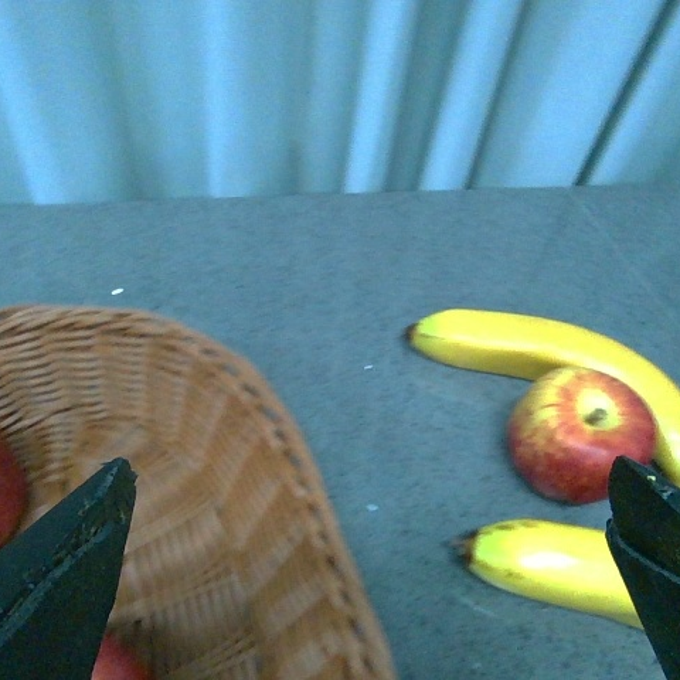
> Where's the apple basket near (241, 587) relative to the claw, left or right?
left
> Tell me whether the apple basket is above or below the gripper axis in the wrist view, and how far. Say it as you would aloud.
down by fifteen centimetres
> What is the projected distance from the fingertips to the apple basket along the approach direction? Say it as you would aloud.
nine centimetres
